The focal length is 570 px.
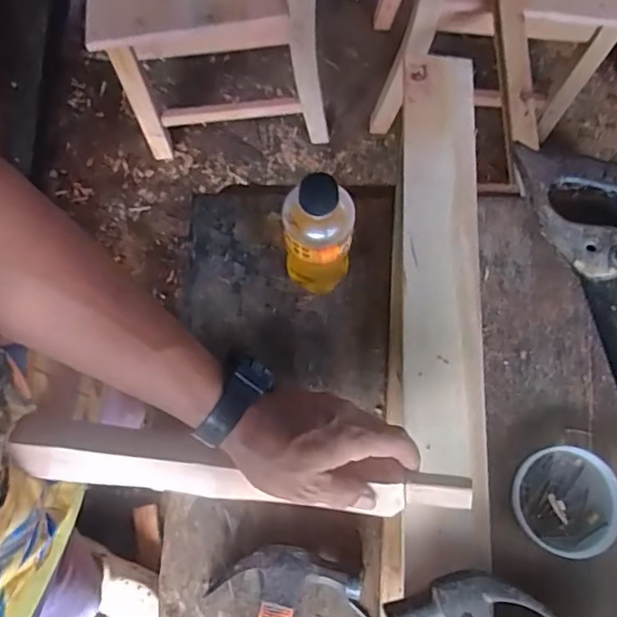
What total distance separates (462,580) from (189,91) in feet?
5.108

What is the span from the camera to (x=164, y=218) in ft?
4.846

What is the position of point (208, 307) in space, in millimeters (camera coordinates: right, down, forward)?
(-103, -1, 584)

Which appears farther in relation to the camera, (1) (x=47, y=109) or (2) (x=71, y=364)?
(1) (x=47, y=109)

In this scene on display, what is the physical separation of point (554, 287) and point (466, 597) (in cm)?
30.5

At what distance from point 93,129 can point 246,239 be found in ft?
3.865

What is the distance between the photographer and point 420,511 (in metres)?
0.491

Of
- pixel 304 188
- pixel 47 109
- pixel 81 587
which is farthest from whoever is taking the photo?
pixel 47 109

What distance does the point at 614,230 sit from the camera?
563mm

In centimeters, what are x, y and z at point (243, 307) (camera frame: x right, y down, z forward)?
(-6.7, -0.1, 58.3)

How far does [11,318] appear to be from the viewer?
37.0cm

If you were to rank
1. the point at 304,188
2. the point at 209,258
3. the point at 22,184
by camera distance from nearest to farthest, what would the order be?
1. the point at 22,184
2. the point at 304,188
3. the point at 209,258

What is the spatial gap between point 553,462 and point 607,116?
135.9cm

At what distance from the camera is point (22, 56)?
155.6 centimetres

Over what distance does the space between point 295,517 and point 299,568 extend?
1.89 inches

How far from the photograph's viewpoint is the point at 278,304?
0.583 m

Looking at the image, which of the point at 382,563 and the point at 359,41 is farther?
the point at 359,41

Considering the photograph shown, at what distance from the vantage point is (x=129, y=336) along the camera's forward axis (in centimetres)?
38.2

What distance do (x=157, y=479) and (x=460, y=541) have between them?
0.871 feet

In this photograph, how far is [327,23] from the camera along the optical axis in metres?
1.783

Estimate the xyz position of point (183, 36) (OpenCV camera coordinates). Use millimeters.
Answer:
(-248, -535, 1134)

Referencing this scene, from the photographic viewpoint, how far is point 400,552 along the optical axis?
19.44 inches
